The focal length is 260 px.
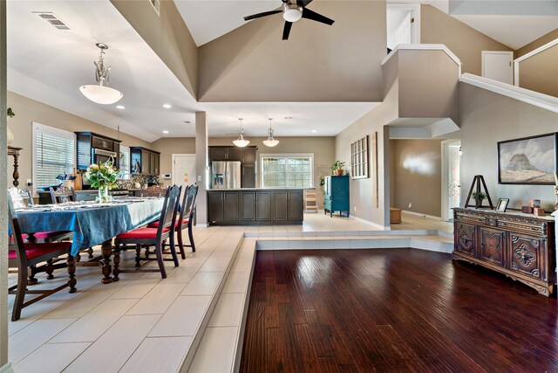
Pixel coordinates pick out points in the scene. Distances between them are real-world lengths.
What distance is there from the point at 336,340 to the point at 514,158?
3.61 m

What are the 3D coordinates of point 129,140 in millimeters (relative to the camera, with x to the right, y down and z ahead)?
(-4433, -1370, 7703)

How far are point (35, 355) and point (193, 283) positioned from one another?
1.18m

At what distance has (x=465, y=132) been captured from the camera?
455 cm

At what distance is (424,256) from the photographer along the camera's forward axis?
427cm

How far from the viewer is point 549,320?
7.36ft

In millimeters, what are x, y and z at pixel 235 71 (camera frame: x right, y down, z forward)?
(-836, -2230, 5035)

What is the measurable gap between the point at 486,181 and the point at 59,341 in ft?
17.5

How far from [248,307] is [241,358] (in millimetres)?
743

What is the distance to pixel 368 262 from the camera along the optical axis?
155 inches

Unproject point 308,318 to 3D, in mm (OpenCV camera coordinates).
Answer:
(256, 1152, 2273)

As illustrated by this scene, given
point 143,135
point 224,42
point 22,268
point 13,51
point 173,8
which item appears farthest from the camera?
point 143,135

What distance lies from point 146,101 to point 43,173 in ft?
7.27

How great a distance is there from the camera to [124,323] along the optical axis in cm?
177

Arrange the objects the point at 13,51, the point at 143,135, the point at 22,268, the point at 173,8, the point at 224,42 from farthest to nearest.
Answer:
the point at 143,135 > the point at 224,42 > the point at 173,8 > the point at 13,51 > the point at 22,268

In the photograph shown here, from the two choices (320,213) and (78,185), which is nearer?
(78,185)

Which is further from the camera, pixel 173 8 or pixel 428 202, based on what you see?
pixel 428 202

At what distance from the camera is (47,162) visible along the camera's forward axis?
4754 millimetres

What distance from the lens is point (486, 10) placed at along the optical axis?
555 centimetres

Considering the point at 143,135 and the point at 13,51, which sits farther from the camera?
the point at 143,135

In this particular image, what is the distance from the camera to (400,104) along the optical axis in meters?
4.60

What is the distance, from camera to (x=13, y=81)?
12.7ft

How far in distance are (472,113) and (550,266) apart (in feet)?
8.78
